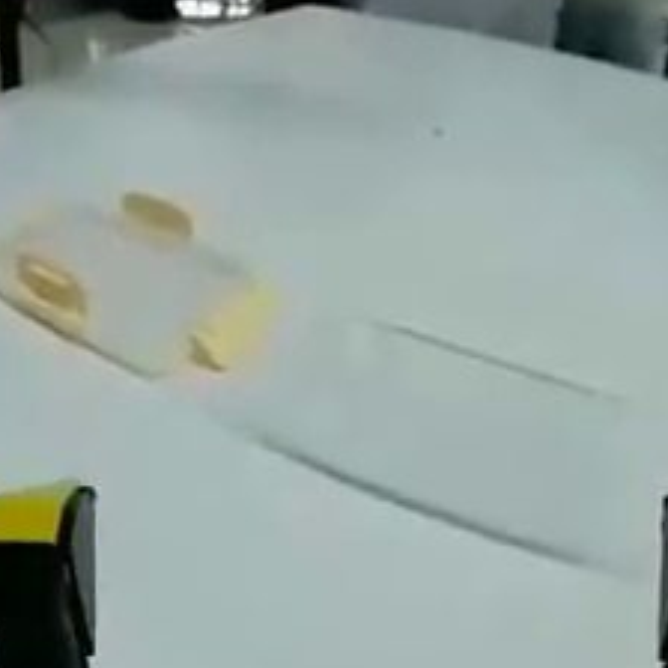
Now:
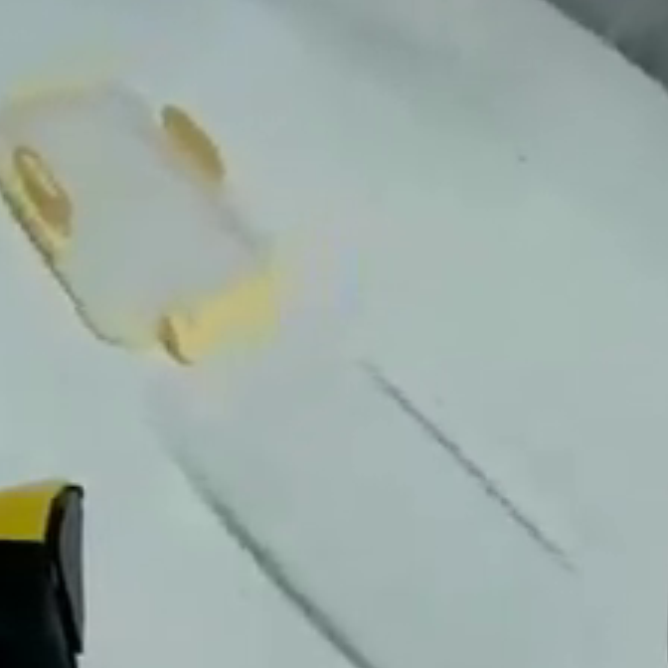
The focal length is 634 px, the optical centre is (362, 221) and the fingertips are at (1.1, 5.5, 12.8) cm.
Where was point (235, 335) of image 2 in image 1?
[253, 337]
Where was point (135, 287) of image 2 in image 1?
[158, 331]
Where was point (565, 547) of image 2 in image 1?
[617, 393]
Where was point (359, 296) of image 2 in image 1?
[342, 277]
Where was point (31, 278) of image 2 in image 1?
[63, 355]
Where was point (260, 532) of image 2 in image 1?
[354, 468]
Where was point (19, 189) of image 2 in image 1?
[27, 294]
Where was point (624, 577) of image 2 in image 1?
out of view
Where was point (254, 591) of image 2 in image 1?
[364, 507]
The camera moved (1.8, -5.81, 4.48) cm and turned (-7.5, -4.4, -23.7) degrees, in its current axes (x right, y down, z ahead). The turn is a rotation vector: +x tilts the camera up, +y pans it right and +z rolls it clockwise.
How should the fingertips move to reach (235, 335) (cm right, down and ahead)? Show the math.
In image 1: (253, 337)
Lens distortion: small
Without the rotation = (253, 337) rotated by (7.5, 4.4, 23.7) degrees = (282, 212)
Shift in y = 212 - 335 = -123 px
Pixels from centre = 212 - 221 = -9 px
Depth = (focal length · move down - pixels from centre · move ahead) / shift = (634 · (-5.81) - (-9) · 4.48) / (-123) = (-3683.54 - (-40.32)) / (-123) = -3643.22 / (-123) = 29.6 cm
Right of the camera ≈ -6.1 cm
Down from the camera ≈ 5.5 cm
From the fingertips = (right, down, depth) - fingertips = (-6.1, 5.5, 29.6) - (1.1, 5.5, 12.8) = (-7.2, 0.0, 16.8) cm
If I closed now, would that point be between the fingertips? no
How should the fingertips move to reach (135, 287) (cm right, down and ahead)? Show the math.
In image 1: (158, 331)
Lens distortion: small
Without the rotation = (158, 331) rotated by (7.5, 4.4, 23.7) degrees = (201, 169)
Shift in y = 169 - 287 = -118 px
Pixels from centre = 169 - 221 = -52 px
Depth = (focal length · move down - pixels from centre · move ahead) / shift = (634 · (-5.81) - (-52) · 4.48) / (-118) = (-3683.54 - (-232.96)) / (-118) = -3450.58 / (-118) = 29.2 cm
Right of the camera ≈ -11.0 cm
Down from the camera ≈ 3.2 cm
From the fingertips = (right, down, depth) - fingertips = (-11.0, 3.2, 29.2) - (1.1, 5.5, 12.8) = (-12.1, -2.3, 16.4) cm
If I closed now, would that point be between the fingertips? no
